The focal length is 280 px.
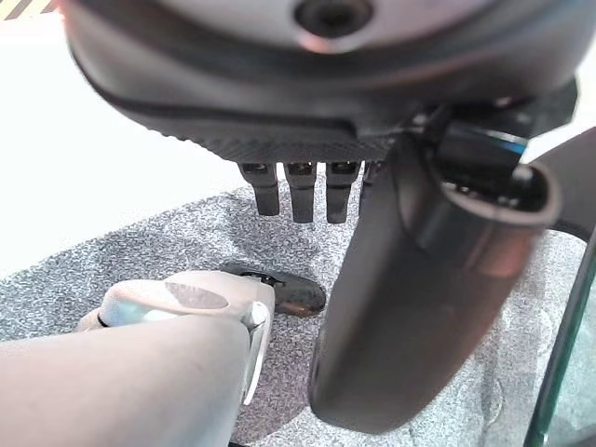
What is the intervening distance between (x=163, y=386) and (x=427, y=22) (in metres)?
0.10

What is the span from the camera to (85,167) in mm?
453

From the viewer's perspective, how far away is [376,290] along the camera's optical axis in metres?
0.06

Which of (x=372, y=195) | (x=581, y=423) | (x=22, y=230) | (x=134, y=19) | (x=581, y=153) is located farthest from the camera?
(x=581, y=423)

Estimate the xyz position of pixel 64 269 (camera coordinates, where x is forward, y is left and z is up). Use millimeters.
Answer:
(433, 377, -52)

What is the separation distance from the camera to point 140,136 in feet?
1.55

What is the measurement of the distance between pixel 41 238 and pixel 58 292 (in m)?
0.09

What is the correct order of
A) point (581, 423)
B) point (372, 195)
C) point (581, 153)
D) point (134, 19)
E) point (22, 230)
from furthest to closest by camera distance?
point (581, 423) → point (22, 230) → point (581, 153) → point (372, 195) → point (134, 19)

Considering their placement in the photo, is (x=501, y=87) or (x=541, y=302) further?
(x=541, y=302)

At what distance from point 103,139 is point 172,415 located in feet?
1.74

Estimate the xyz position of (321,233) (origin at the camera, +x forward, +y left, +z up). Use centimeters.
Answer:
(51.0, -2.0, 0.4)

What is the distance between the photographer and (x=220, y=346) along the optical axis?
129 mm

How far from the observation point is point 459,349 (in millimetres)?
67

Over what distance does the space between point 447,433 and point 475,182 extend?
0.64m

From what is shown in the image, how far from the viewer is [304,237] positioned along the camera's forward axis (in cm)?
50.4

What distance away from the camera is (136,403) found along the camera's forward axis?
0.07m

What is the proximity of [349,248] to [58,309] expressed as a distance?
1.758ft

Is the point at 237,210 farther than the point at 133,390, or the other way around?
the point at 237,210

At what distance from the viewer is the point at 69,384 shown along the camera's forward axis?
2.61 inches

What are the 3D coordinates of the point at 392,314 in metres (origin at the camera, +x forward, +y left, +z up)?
(0.064, -0.018, -0.018)

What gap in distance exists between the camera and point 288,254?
19.53 inches

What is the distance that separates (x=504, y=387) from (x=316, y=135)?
28.04 inches

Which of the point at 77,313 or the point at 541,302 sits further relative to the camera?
the point at 541,302
